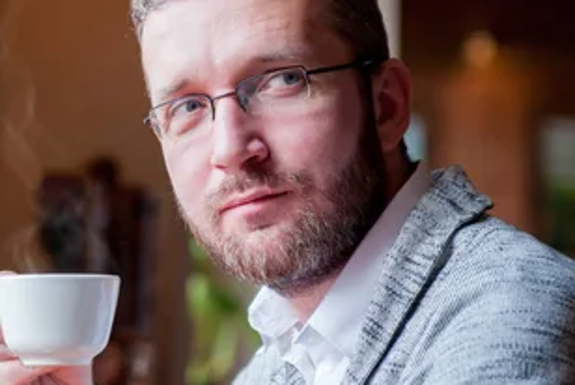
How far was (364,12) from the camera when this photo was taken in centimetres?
130

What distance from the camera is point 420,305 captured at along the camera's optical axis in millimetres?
1059

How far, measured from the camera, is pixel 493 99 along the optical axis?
252 inches

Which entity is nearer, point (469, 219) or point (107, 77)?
point (469, 219)

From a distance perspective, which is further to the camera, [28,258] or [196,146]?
[28,258]

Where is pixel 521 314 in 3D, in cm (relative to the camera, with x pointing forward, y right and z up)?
(90, 18, -10)

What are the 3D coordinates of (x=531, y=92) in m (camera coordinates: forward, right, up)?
(6.44, 1.35, 0.56)

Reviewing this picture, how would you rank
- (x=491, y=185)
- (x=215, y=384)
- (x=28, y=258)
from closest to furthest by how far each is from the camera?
1. (x=28, y=258)
2. (x=215, y=384)
3. (x=491, y=185)

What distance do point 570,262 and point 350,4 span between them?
405 mm

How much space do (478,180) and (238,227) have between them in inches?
205

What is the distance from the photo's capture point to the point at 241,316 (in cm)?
368

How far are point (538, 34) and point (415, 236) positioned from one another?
18.3 ft

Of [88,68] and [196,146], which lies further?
[88,68]

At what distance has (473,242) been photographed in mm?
1077

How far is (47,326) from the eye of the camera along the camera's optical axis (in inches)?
43.0

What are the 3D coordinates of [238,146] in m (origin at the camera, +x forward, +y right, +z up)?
(1.18, -0.05, 0.05)

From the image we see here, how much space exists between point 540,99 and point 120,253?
4.47 meters

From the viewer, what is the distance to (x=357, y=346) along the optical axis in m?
1.08

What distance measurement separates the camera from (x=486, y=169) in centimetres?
637

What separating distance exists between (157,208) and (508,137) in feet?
13.4

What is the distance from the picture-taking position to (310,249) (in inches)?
46.8

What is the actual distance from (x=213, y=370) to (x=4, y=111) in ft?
5.22

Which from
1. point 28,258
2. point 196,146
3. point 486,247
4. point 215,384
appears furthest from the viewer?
point 215,384
